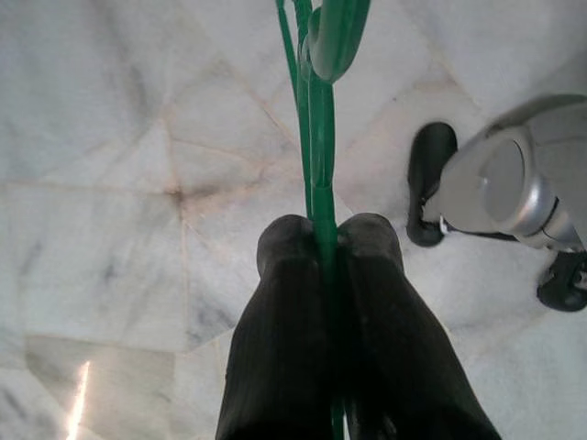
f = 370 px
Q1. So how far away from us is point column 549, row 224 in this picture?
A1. 0.240 meters

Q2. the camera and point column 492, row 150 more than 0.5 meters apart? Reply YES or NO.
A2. NO

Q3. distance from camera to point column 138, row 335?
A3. 0.719 meters

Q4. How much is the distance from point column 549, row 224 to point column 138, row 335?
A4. 0.709 meters

